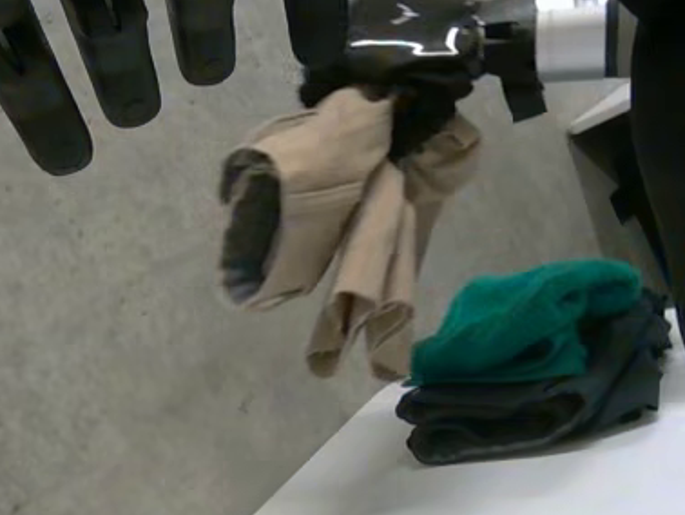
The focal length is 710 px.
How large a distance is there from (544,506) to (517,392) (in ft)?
0.358

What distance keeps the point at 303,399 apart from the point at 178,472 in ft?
0.683

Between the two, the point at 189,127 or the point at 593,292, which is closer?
the point at 593,292

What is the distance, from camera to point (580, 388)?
55.3cm

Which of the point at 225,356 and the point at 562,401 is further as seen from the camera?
the point at 225,356

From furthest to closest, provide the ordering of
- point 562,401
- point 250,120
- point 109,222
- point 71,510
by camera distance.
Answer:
point 250,120
point 109,222
point 71,510
point 562,401

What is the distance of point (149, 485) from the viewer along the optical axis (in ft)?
2.379

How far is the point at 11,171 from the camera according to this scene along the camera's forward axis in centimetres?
73.0

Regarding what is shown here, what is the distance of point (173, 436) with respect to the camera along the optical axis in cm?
76.2

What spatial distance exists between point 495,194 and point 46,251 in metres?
0.923

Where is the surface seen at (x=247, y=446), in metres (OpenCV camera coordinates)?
(-0.113, 0.225, 0.827)

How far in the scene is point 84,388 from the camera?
27.94 inches

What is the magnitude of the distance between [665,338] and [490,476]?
0.656ft

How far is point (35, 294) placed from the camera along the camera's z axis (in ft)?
2.312

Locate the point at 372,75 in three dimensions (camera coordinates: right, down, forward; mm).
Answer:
(21, -126, 507)

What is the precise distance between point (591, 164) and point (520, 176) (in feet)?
1.292

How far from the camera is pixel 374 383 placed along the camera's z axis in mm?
1006

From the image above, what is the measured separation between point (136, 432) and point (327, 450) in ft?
0.822

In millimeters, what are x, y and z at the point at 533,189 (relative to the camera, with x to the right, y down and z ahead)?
(410, -144, 1546)

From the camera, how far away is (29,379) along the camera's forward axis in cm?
67.5

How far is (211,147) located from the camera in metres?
0.930

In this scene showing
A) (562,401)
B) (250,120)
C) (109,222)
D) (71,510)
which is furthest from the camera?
(250,120)

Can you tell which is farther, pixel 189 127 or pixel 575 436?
pixel 189 127
